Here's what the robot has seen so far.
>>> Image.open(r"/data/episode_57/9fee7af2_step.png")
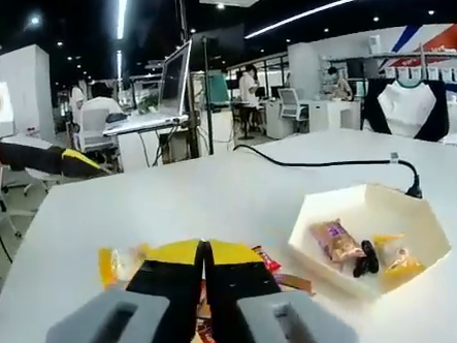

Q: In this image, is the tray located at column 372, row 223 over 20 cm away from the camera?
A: Yep.
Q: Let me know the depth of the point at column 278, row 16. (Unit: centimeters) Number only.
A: 360.1
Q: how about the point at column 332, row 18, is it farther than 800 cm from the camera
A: Nope.
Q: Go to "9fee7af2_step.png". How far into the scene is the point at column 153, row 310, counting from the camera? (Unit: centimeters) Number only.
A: 5.3
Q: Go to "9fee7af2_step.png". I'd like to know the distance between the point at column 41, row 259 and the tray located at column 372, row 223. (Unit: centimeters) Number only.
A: 44.3
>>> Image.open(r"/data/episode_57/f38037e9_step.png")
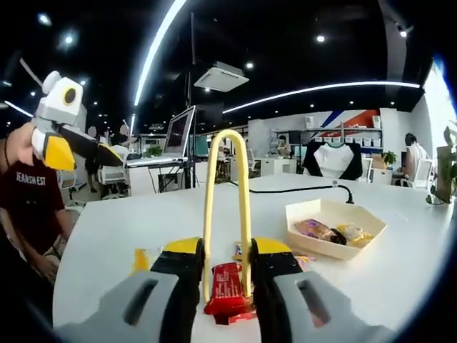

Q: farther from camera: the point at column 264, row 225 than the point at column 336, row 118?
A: Nope.
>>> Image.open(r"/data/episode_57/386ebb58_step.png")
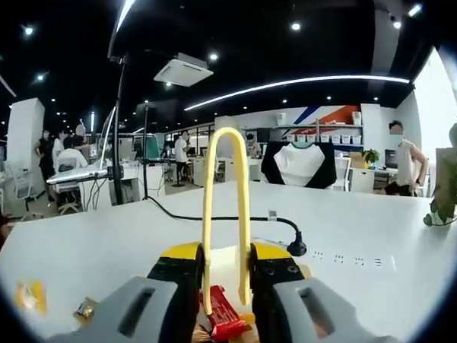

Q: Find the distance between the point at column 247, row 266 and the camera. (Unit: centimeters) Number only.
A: 9.2
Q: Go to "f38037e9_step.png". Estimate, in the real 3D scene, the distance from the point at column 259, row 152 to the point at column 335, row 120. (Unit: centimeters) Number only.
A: 312.1
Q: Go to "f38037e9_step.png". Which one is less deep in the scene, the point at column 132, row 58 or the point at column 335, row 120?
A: point at column 132, row 58
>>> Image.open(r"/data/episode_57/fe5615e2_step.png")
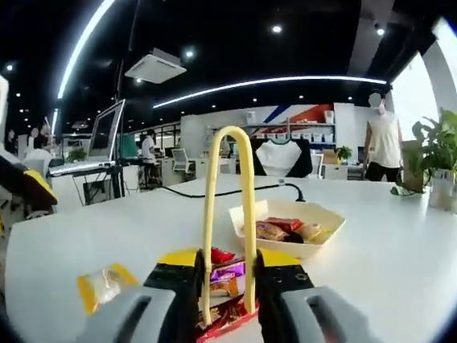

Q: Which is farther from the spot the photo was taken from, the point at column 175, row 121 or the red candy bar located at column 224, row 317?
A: point at column 175, row 121
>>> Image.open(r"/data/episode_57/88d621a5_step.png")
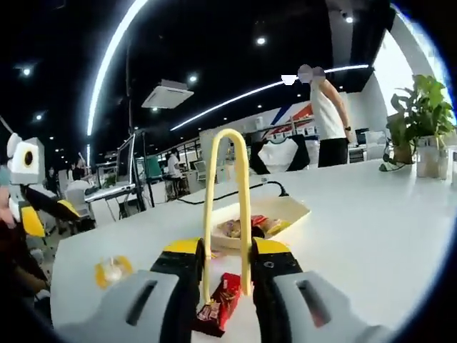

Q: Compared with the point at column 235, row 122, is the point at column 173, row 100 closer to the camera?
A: Yep.
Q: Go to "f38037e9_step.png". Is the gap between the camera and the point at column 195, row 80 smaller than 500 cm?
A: Yep.
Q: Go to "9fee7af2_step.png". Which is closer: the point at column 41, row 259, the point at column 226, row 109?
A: point at column 41, row 259
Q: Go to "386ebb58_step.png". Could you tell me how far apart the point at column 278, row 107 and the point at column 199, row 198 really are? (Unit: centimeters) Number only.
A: 510.2
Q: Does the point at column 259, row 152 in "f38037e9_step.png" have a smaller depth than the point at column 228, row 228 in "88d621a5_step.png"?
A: Nope.
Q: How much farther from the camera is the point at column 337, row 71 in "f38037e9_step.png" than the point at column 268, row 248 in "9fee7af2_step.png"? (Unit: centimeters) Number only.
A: 186.5
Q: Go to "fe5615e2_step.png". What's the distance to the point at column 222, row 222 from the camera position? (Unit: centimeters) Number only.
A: 34.2
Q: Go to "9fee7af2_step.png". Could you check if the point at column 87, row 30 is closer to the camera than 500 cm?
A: Yep.
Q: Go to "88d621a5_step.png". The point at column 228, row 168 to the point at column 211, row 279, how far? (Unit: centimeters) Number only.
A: 334.3
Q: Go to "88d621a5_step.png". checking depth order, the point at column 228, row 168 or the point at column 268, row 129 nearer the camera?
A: point at column 228, row 168
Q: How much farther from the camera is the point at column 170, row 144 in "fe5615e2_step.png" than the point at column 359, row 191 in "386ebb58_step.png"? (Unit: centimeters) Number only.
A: 369.0
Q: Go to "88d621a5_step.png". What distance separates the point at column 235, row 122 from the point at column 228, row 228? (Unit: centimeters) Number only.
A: 568.5
